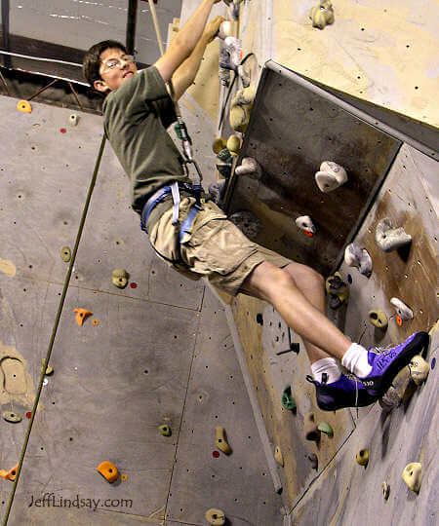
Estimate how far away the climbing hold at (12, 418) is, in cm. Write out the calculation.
Opposite edges: (2, 415), (22, 419)
Actual size ≈ 10.9 cm
Size in pixels = √((22 - 2)² + (419 - 415)²) = 20 px
Focal length ≈ 630 px
Depth = focal length × actual size / size in pixels = 630 × 10.9 / 20 = 343.4 cm
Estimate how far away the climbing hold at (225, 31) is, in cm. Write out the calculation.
Opposite edges: (224, 20), (224, 39)
Actual size ≈ 8.6 cm
Size in pixels = 39 - 20 = 19 px
Depth = focal length × actual size / size in pixels = 630 × 8.6 / 19 = 285.2 cm
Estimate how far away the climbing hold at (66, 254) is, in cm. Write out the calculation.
Opposite edges: (66, 246), (66, 262)
Actual size ≈ 9.4 cm
Size in pixels = 262 - 246 = 16 px
Depth = focal length × actual size / size in pixels = 630 × 9.4 / 16 = 370.1 cm
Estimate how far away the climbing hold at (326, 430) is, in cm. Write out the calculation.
Opposite edges: (317, 425), (333, 433)
Actual size ≈ 7.6 cm
Size in pixels = √((333 - 317)² + (433 - 425)²) = 18 px
Depth = focal length × actual size / size in pixels = 630 × 7.6 / 18 = 266.0 cm
